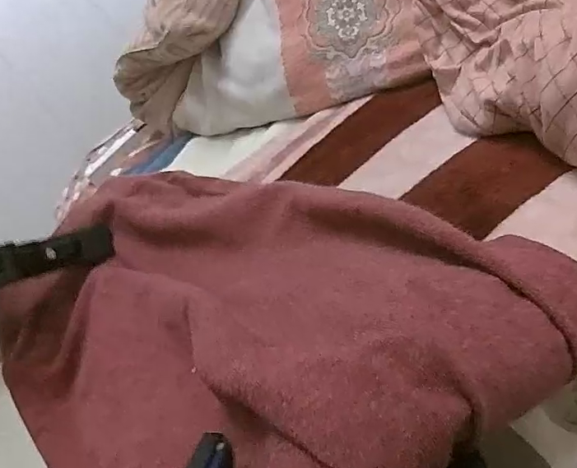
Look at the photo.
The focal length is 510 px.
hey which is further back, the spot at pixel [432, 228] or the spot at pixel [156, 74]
the spot at pixel [156, 74]

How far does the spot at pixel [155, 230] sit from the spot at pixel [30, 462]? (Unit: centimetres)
142.4 cm

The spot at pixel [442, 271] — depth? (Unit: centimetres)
13.4 cm

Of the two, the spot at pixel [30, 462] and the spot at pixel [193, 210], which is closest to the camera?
the spot at pixel [193, 210]

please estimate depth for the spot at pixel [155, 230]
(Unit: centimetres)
24.9 cm

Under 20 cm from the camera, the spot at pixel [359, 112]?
no

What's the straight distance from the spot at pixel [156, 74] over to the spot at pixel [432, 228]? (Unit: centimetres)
52.1 cm

